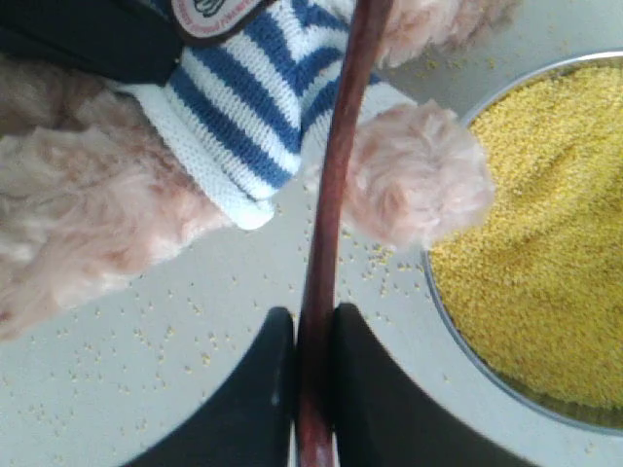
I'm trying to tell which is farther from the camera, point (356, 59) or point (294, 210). point (294, 210)
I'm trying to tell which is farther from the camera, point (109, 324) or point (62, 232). point (109, 324)
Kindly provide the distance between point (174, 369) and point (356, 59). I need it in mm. roughly 213 millimetres
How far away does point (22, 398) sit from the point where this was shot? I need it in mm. roughly 280 millimetres
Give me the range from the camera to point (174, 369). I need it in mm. roughly 264 millimetres
